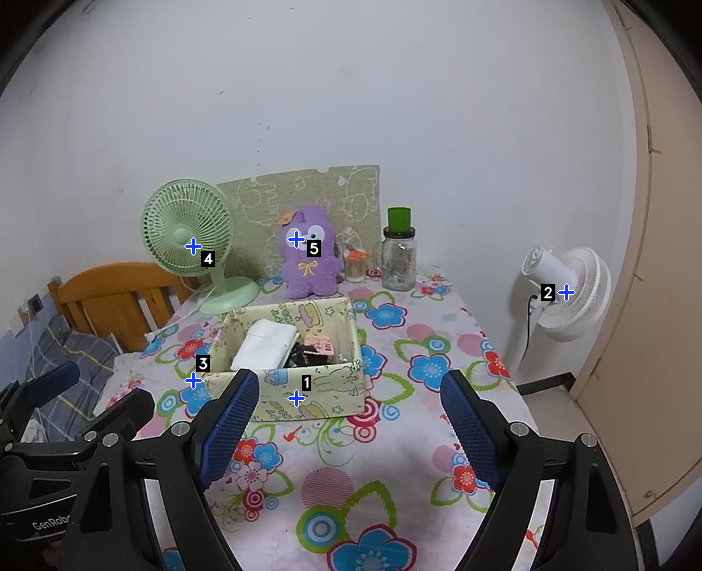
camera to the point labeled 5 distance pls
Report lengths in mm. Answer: Its depth is about 607 millimetres.
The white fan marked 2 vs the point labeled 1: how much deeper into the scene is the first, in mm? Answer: Around 254 millimetres, I think.
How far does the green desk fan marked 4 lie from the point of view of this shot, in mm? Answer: 467 millimetres or so.
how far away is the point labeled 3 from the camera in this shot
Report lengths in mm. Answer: I'd estimate 399 millimetres.
